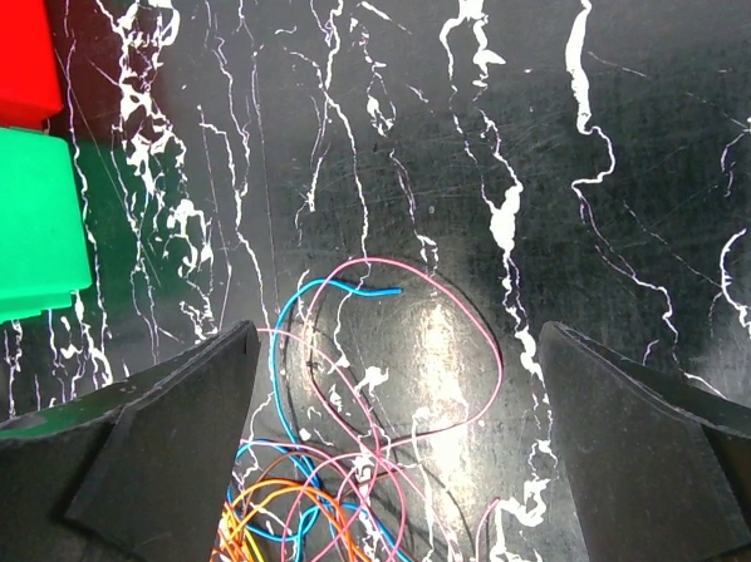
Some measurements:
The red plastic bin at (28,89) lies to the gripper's left.
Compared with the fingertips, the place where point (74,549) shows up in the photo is lower.
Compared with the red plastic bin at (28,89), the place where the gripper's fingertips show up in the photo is lower.
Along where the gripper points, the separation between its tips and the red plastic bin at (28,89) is 21cm.
